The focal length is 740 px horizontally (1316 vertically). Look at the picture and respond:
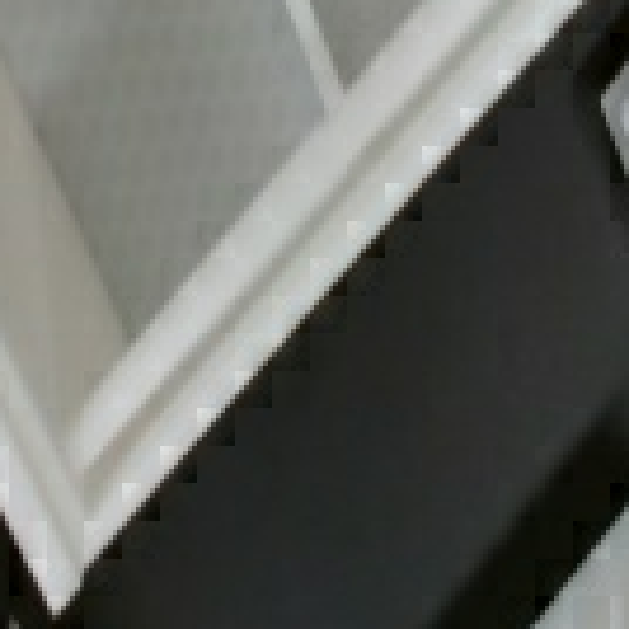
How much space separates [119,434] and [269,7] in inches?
2.78

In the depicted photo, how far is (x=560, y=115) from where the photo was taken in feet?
0.626

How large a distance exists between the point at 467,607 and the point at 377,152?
105 millimetres

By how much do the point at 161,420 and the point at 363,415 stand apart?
74mm

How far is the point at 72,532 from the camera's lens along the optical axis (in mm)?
137

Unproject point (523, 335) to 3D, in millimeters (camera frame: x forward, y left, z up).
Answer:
(201, -55, -3)

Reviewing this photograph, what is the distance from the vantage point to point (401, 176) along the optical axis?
0.432 ft

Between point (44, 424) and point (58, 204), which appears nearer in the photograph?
point (44, 424)

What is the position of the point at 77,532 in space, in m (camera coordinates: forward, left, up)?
(0.138, 0.044, -0.023)

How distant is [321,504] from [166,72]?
77 millimetres

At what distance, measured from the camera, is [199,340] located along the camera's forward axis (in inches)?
5.56

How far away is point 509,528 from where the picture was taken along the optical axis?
211 mm

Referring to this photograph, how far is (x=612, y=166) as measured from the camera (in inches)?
7.66

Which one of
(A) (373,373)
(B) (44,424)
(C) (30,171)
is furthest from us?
(A) (373,373)

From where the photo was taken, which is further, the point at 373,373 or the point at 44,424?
the point at 373,373

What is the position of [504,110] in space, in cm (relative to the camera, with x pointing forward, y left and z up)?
(18.9, -4.8, 2.9)

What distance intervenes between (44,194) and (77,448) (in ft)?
0.151

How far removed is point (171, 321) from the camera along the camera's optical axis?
0.462 ft

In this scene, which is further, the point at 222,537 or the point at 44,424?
the point at 222,537

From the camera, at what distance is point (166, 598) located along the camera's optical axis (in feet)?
0.672

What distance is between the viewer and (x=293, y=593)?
0.683ft

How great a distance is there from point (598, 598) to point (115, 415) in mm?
134

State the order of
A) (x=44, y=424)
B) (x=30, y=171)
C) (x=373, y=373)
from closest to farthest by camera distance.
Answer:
(x=44, y=424)
(x=30, y=171)
(x=373, y=373)
